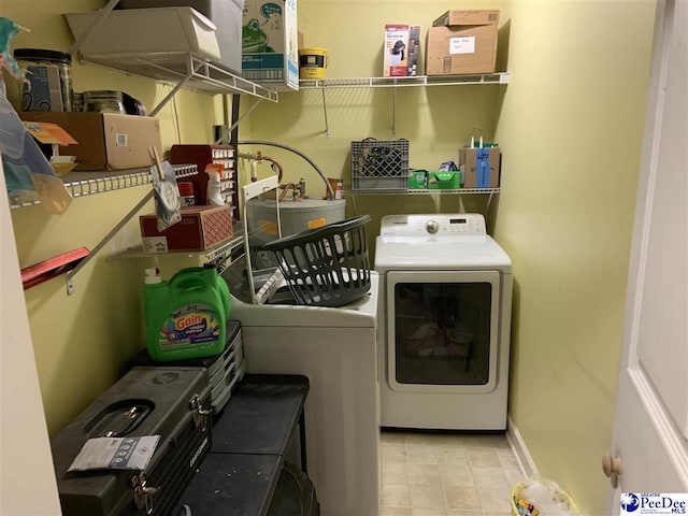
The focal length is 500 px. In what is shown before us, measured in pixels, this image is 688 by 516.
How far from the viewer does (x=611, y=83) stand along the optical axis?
4.99ft

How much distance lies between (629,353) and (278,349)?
3.79ft

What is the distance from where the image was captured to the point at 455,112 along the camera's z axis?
299 cm

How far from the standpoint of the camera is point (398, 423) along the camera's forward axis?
268 cm

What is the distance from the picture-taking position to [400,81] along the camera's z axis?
2.82 metres

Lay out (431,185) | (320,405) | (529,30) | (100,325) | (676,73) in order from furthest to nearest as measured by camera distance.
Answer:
(431,185) > (529,30) > (320,405) > (100,325) > (676,73)

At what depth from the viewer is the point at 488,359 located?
255 cm

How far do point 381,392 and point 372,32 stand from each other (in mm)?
2044

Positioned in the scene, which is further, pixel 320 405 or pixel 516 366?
pixel 516 366

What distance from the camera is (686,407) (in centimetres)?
67

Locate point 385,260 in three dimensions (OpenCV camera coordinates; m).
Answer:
(0.21, 0.01, 2.50)

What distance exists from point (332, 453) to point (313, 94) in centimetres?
207

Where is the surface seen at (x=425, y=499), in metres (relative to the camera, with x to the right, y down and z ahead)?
(0.36, 1.07, 2.21)

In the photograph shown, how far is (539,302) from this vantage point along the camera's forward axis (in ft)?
7.13

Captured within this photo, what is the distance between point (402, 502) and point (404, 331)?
806 mm

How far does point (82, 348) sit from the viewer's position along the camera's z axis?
1312 mm

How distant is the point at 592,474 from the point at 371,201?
195cm

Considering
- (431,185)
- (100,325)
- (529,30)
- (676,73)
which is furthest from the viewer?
(431,185)

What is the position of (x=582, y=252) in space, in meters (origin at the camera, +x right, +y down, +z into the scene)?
(0.82, -0.02, 1.72)

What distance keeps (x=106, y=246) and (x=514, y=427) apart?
2104 millimetres

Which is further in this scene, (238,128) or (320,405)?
(238,128)

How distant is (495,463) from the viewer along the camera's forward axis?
2.45 metres

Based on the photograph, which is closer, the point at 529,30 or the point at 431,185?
the point at 529,30
